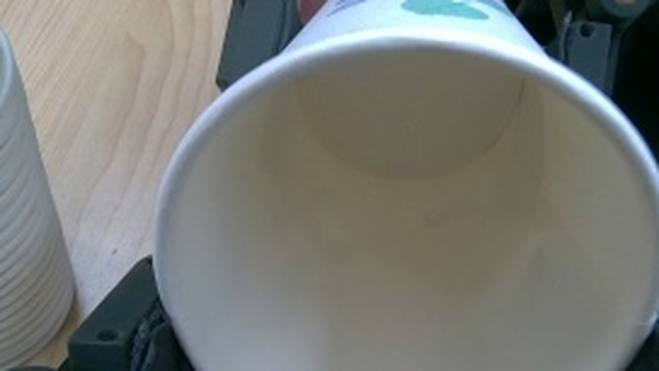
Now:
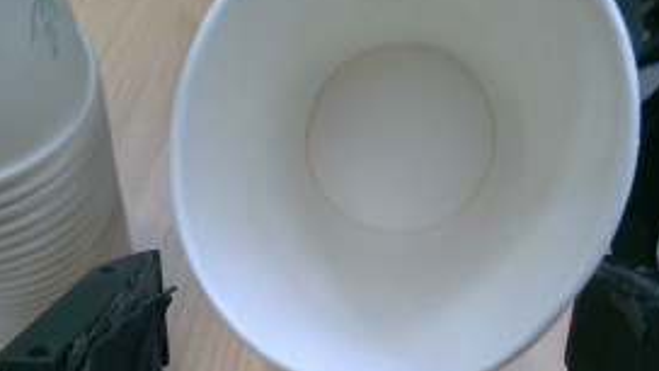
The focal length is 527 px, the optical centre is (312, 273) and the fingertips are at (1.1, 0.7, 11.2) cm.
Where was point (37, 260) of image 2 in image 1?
out of view
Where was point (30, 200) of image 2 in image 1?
out of view
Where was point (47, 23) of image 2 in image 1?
out of view
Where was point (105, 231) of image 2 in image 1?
[35, 243]
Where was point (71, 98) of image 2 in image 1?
out of view
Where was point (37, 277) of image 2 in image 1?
out of view
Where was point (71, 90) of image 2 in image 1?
out of view
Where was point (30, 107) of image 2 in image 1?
out of view
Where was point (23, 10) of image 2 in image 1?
out of view
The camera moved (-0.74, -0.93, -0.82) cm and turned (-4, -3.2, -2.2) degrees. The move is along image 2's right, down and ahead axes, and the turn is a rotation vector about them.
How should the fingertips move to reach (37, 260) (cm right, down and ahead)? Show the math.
Match in image 1: out of view, so can't triangulate
Depth ≈ 14.6 cm
Right of the camera = (x − centre x) × depth ÷ focal length = (37 − 312) × 14.6 ÷ 527 = -7.6 cm
Down from the camera = (y − centre y) × depth ÷ focal length = (260 − 273) × 14.6 ÷ 527 = -0.4 cm
Offset = (right, down, depth) − fingertips = (-7.6, -0.4, 14.6) − (1.1, 0.7, 11.2) = (-8.7, -1.1, 3.4) cm
If I closed now, would that point be between the fingertips? no
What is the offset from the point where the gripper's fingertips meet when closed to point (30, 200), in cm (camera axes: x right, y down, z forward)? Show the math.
Match in image 1: out of view, so can't triangulate
Depth ≈ 12.6 cm
Right of the camera = (x − centre x) × depth ÷ focal length = (30 − 312) × 12.6 ÷ 527 = -6.7 cm
Down from the camera = (y − centre y) × depth ÷ focal length = (200 − 273) × 12.6 ÷ 527 = -1.7 cm
Offset = (right, down, depth) − fingertips = (-6.7, -1.7, 12.6) − (1.1, 0.7, 11.2) = (-7.8, -2.4, 1.4) cm
If I closed now, would that point be between the fingertips? no
